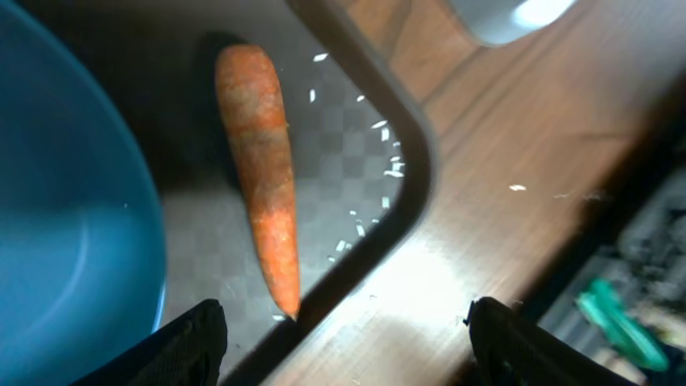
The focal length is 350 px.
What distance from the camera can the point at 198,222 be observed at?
0.551ft

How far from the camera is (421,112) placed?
0.175 m

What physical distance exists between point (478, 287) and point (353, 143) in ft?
0.404

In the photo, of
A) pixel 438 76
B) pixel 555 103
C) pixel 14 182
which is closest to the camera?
pixel 14 182

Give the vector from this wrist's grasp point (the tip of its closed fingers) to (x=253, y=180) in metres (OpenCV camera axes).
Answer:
(-0.038, -0.039, 0.054)

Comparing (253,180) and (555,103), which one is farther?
(555,103)

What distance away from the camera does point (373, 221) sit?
0.630 feet

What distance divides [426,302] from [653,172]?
0.590ft

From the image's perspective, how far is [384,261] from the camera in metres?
0.181

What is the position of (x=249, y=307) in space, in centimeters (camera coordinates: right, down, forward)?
(-5.0, 5.9, 18.1)

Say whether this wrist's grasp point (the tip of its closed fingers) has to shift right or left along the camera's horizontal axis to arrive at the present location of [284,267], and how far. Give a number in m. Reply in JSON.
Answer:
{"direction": "left", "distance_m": 0.028}

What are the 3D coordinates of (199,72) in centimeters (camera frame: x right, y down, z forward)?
(-6.7, -5.5, 15.8)

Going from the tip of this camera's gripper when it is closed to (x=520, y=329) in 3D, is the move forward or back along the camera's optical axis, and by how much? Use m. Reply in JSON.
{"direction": "back", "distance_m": 0.025}

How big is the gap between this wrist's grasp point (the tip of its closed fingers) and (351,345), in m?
0.119

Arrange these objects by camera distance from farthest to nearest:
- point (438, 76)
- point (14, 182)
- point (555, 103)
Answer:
point (555, 103)
point (438, 76)
point (14, 182)

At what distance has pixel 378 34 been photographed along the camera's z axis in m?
0.179

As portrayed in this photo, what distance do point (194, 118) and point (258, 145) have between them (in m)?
0.040

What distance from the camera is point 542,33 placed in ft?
0.673

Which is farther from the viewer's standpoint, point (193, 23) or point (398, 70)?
point (398, 70)

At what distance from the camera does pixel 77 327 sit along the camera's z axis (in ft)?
0.518

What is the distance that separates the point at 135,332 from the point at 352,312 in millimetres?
106

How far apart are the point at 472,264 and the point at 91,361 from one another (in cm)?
20.4

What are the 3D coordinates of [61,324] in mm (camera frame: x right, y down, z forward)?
(-129, 60, 157)

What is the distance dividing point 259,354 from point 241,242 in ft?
0.200

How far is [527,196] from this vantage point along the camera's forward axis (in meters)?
0.220

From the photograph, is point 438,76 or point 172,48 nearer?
point 172,48

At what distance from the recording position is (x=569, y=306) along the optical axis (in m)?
0.225
